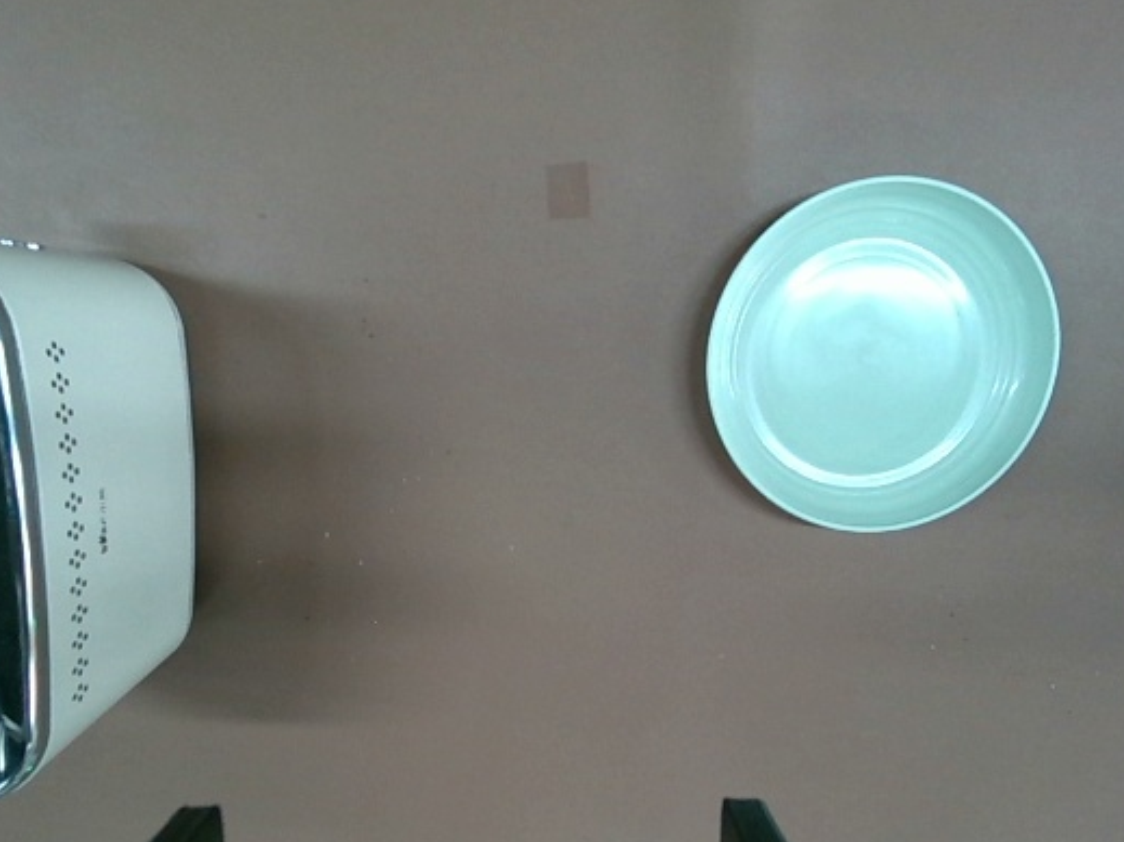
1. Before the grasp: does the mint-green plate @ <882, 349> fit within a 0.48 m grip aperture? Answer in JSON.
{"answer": true}
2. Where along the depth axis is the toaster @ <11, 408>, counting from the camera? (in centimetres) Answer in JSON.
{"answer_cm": 33.0}
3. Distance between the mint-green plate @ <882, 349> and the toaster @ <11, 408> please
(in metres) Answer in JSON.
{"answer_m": 0.442}
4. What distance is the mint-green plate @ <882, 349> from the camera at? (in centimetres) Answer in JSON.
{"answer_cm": 48.7}
